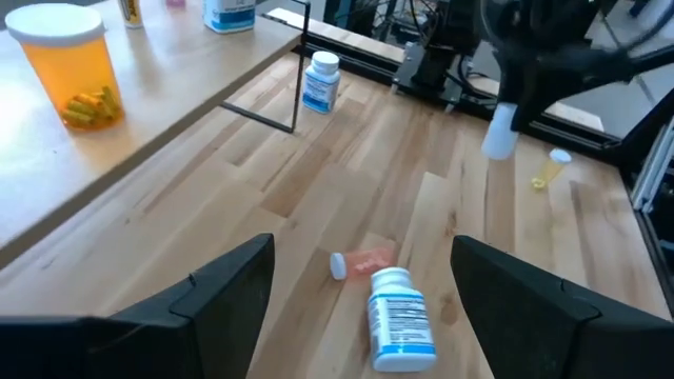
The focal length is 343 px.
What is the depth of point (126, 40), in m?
0.310
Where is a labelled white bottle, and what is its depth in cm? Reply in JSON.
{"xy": [400, 318], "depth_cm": 29.0}
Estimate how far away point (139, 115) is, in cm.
24.5
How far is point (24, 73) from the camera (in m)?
0.253
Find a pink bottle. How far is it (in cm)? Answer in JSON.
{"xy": [364, 259], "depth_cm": 35.9}
